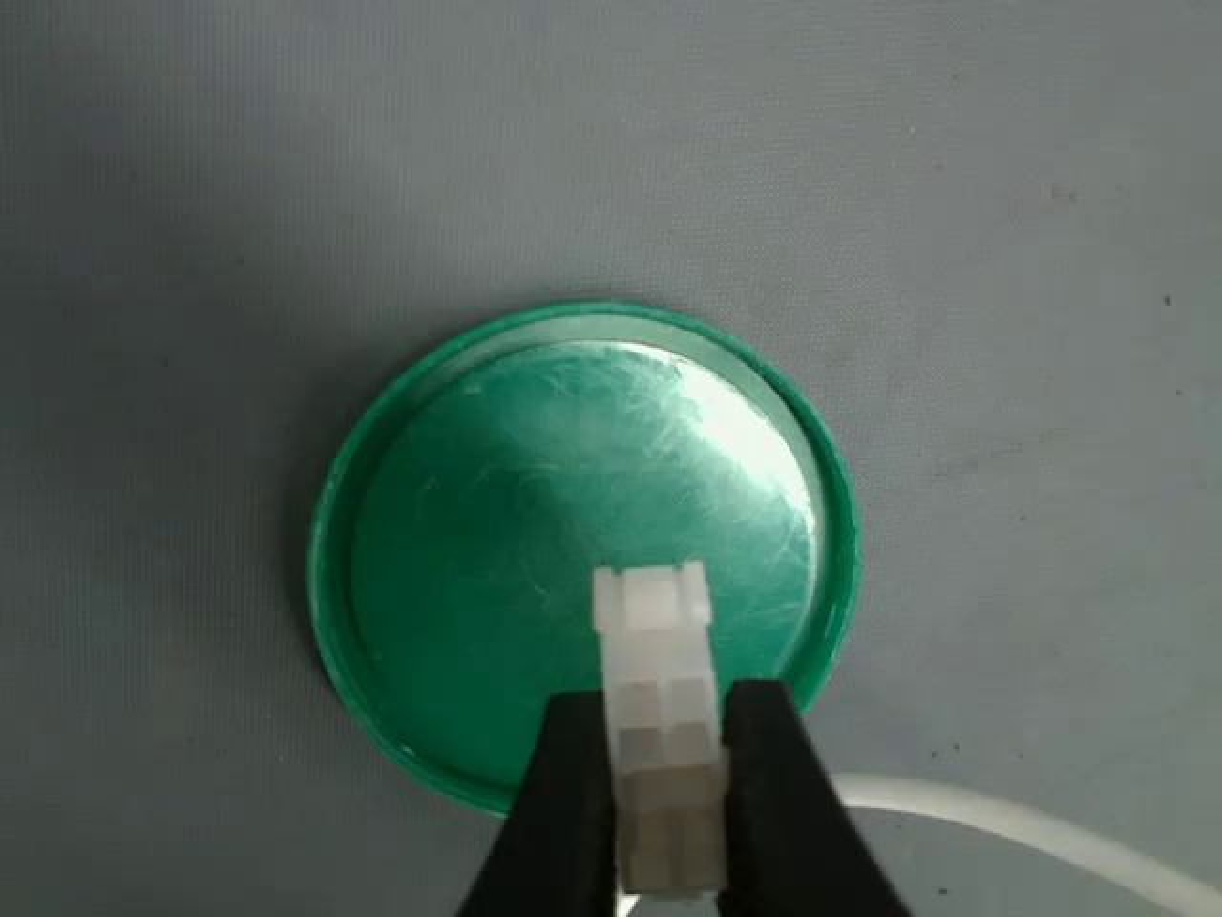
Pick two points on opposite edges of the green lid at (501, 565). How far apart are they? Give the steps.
Real span ≈ 8.4 cm
Edge pixels: (313, 630), (835, 451)
Apparent span = √((835 - 313)² + (630 - 451)²) = 552 px
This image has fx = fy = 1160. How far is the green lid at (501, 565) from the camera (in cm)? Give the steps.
Depth = focal length · real span / apparent span = 1160 · 8.4 / 552 = 17.7 cm
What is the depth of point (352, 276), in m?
0.169
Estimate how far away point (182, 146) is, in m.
0.162
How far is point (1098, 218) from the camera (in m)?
0.177
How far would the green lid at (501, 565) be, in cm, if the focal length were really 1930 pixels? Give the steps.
Depth = focal length · real span / apparent span = 1930 · 8.4 / 552 = 29.4 cm
